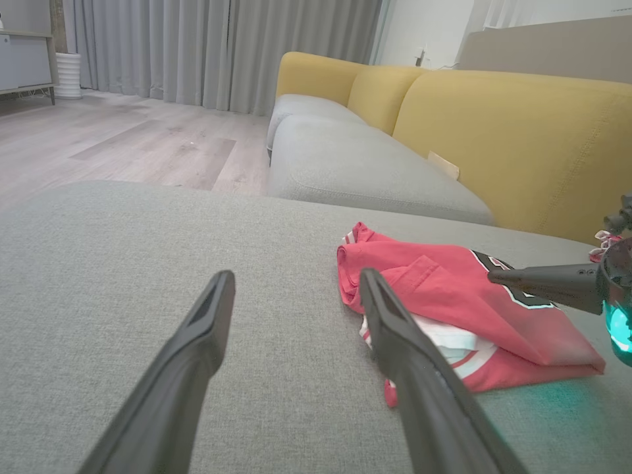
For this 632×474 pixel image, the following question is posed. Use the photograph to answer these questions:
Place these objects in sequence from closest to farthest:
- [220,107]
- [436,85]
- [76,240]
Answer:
[76,240] < [436,85] < [220,107]

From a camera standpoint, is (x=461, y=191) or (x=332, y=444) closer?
(x=332, y=444)

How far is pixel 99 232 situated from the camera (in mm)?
336

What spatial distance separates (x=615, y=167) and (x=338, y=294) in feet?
2.501

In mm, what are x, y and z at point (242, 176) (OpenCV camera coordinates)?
(-404, -334, 1753)

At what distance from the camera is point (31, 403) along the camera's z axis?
0.575 ft

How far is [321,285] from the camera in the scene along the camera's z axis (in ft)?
1.050

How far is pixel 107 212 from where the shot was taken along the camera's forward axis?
1.251 feet

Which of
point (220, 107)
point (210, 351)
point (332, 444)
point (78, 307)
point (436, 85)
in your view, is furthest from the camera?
point (220, 107)

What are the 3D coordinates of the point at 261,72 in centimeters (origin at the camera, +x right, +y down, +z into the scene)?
(-60.8, -181.6, 355.4)

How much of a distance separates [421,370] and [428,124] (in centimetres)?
147.4

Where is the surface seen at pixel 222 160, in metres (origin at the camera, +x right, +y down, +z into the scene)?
(-0.571, -0.470, 1.952)

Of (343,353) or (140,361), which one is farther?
(343,353)

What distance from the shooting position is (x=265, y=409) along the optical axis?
20.6cm

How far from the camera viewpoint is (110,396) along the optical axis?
190 mm

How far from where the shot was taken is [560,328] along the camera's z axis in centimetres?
29.0

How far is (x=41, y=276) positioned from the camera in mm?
262

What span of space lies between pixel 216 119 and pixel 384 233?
9.949 feet

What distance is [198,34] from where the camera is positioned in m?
3.294

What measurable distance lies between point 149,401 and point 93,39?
441.1cm

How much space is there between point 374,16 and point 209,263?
13.010 feet

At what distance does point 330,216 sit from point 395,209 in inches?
13.47

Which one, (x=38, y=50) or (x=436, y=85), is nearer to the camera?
(x=436, y=85)
